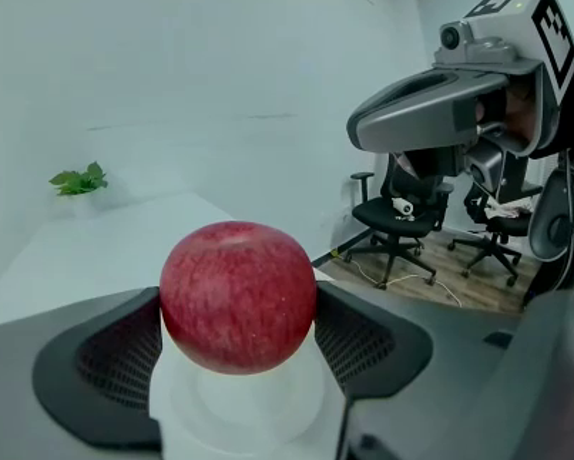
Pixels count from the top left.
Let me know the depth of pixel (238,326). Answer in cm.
Looks like 6.8 centimeters.
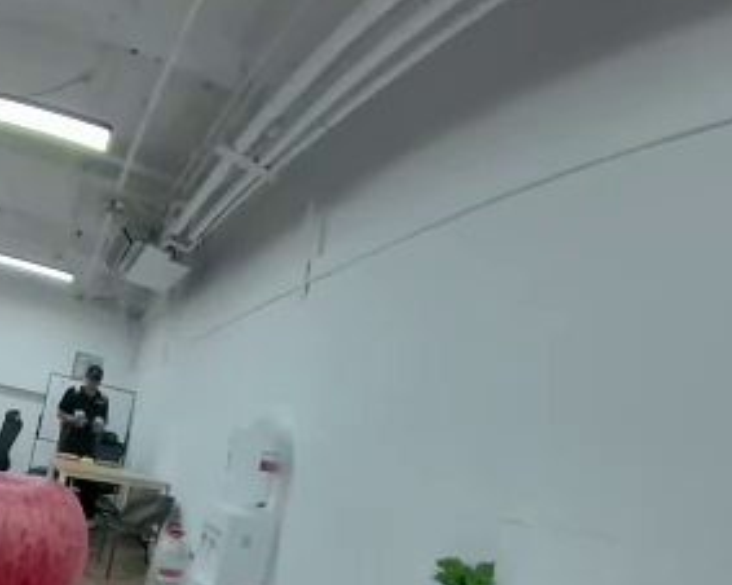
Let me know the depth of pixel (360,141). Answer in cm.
Looks like 239.9 centimeters.
